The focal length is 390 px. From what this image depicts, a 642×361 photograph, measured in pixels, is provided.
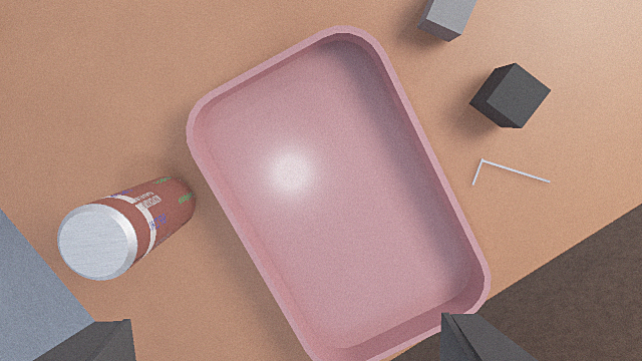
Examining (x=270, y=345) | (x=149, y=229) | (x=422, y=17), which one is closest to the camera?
(x=149, y=229)

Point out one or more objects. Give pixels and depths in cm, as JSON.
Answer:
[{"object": "can", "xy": [123, 227], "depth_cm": 25.6}, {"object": "tray", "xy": [339, 198], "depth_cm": 38.7}, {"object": "block", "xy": [445, 18], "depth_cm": 33.2}, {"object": "cube", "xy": [510, 96], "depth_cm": 33.7}, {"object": "hex key", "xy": [507, 168], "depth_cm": 38.3}]

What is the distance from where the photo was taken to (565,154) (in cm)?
38.5

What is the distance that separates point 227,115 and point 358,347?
27.0 cm

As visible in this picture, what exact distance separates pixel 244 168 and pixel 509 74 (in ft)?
0.829

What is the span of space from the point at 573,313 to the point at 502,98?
25.07 inches

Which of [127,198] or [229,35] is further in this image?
[229,35]

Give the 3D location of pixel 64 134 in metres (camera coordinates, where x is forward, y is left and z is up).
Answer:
(0.379, 0.248, 0.044)

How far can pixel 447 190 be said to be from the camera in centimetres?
35.4

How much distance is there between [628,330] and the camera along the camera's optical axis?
66.5 cm

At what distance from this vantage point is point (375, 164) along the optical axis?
0.382 m

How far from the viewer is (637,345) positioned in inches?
24.94

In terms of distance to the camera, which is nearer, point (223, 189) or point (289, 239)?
point (223, 189)

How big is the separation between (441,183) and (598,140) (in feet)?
0.557

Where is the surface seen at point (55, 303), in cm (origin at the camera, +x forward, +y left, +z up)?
(114.9, 77.9, -36.1)

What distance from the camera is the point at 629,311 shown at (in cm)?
69.5

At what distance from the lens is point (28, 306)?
1.150 m

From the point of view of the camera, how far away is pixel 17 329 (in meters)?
1.161
